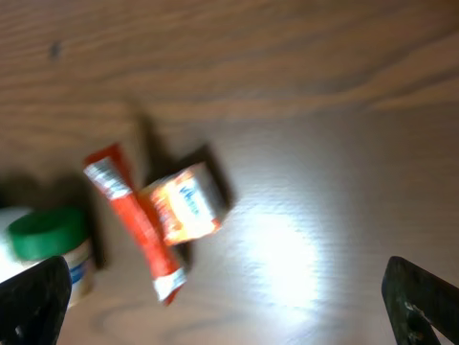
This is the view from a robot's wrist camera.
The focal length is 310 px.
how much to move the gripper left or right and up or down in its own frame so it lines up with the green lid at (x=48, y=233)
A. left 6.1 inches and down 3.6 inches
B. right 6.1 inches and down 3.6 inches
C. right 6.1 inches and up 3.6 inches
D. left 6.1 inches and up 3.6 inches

A. left 6.1 inches and down 3.6 inches

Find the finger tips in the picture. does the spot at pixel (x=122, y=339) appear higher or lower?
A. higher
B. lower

B. lower

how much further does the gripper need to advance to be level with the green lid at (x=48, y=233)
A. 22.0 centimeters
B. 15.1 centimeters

B. 15.1 centimeters

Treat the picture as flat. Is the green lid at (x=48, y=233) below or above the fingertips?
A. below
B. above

B. above

